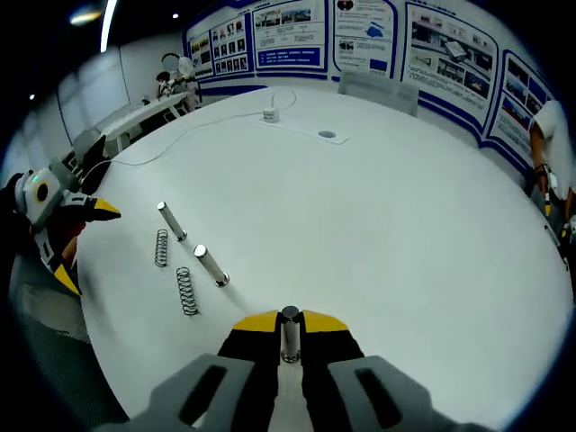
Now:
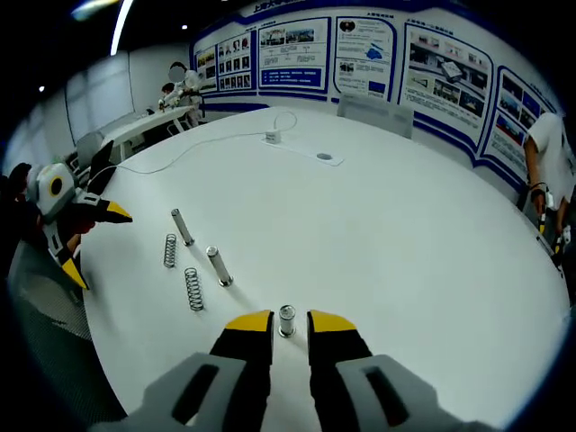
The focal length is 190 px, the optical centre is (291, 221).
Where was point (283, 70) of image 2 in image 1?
[280, 51]
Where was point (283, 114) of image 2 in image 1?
[282, 92]
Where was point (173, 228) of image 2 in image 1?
[163, 222]
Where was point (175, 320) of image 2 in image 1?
[171, 325]
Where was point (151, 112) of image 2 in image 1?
[147, 102]
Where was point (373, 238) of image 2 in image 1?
[383, 225]
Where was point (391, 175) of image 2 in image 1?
[399, 154]
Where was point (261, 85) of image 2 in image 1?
[258, 67]
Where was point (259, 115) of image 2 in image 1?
[256, 95]
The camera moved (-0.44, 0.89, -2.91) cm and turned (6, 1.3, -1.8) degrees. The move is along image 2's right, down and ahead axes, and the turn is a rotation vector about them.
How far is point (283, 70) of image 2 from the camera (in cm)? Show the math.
Same point in image 1: (280, 51)
Lens distortion: too large to triangulate
Estimated depth ≈ 195.8 cm
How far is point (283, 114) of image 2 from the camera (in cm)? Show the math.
Same point in image 1: (282, 92)
Lens distortion: too large to triangulate
Estimated depth ≈ 86.6 cm
